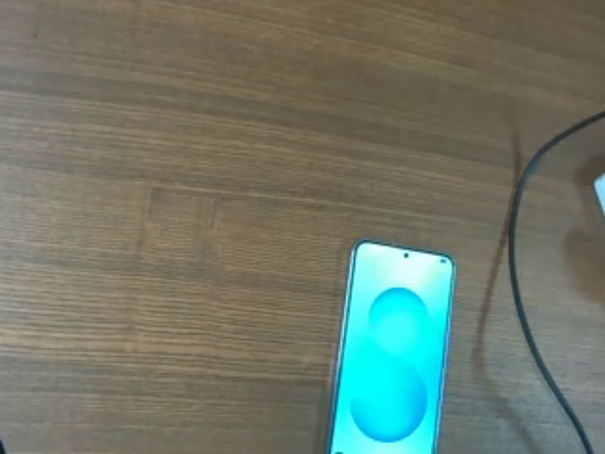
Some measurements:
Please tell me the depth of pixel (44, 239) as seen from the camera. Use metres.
0.338 metres
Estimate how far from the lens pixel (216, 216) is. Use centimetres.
36.6 centimetres
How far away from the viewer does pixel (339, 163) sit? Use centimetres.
39.3 centimetres
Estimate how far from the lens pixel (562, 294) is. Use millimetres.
427 millimetres
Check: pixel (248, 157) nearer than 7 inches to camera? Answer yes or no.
no
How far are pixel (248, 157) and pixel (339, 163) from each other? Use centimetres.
5.8 centimetres
